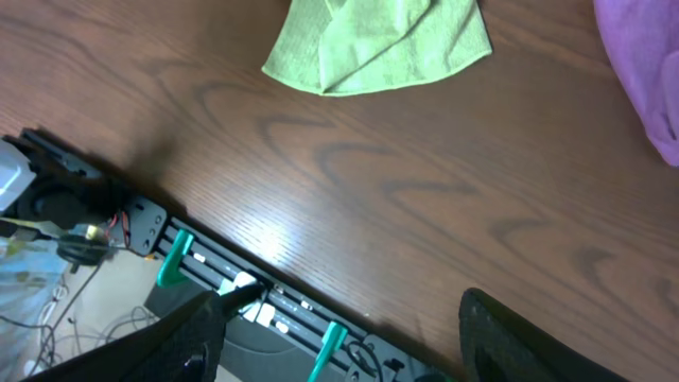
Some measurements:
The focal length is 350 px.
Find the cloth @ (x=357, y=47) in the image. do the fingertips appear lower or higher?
lower
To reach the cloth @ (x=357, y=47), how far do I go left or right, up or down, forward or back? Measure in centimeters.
2.3 cm to the right / 5.4 cm up / 40.4 cm forward
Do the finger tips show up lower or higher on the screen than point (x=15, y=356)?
higher
